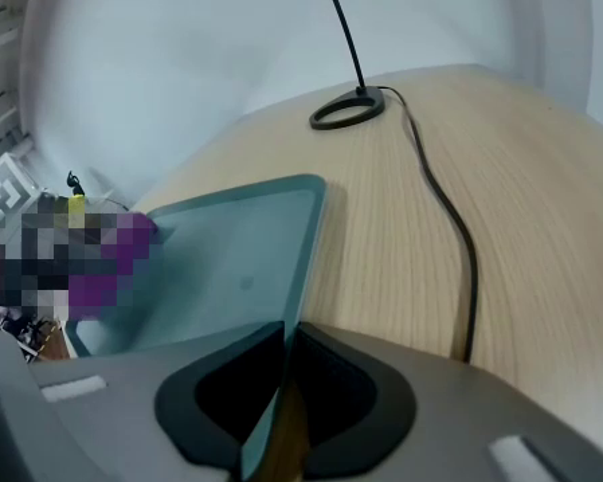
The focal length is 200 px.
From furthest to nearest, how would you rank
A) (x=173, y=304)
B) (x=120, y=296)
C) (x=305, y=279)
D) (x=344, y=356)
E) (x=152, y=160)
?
1. (x=152, y=160)
2. (x=120, y=296)
3. (x=173, y=304)
4. (x=305, y=279)
5. (x=344, y=356)

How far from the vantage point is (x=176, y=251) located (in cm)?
20.1

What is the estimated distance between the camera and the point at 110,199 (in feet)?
5.291

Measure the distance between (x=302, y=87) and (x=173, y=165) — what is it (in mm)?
1055

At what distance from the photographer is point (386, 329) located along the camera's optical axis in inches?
3.66

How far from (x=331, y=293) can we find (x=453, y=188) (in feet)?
0.405

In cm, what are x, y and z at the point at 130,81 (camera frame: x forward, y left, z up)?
(74.6, 99.2, 91.2)

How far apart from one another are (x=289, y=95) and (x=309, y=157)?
26.95 inches

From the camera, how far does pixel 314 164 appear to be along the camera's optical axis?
0.774 feet

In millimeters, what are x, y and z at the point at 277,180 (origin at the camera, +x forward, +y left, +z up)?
(210, 26, 65)

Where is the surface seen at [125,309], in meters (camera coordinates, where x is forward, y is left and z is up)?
(0.166, 0.182, -0.074)

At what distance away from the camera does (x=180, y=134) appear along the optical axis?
3.296 ft

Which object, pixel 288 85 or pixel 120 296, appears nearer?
pixel 120 296

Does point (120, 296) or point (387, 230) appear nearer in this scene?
point (387, 230)

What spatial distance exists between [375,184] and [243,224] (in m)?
0.129

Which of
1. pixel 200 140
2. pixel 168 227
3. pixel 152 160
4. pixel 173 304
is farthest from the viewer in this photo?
pixel 152 160

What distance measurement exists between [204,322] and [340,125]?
323mm

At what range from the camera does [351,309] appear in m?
0.108

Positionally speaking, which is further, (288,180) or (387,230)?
(288,180)

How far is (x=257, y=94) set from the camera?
29.40 inches

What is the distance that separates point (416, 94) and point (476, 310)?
41.1 cm

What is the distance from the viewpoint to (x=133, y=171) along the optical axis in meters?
1.364

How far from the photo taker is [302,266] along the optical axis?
13.8 centimetres
